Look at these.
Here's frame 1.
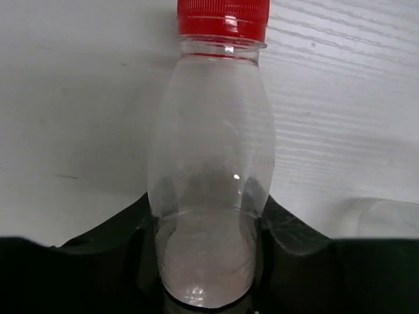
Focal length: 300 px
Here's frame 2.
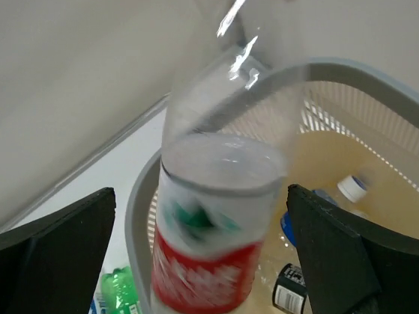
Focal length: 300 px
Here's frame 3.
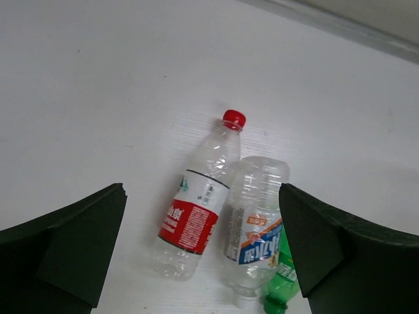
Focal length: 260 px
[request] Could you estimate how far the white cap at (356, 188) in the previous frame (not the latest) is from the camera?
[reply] Its depth is about 14.0 in.
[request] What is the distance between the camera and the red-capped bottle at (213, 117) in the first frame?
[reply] Its depth is about 3.7 in.
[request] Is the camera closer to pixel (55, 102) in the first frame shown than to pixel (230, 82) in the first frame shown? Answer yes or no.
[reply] No
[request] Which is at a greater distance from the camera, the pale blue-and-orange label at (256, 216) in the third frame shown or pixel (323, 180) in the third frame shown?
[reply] Pixel (323, 180) in the third frame shown is more distant.
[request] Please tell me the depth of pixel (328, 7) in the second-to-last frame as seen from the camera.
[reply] Close to 16.3 in.
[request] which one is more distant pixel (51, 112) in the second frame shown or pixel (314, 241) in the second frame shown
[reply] My answer is pixel (51, 112) in the second frame shown.
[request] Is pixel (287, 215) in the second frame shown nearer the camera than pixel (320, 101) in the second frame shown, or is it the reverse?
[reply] Pixel (320, 101) in the second frame shown.
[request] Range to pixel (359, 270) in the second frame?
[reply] Looks like 3.0 in.
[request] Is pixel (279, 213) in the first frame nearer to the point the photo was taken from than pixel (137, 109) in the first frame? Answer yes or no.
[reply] Yes
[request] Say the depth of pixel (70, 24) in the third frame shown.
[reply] It's 13.8 in away.
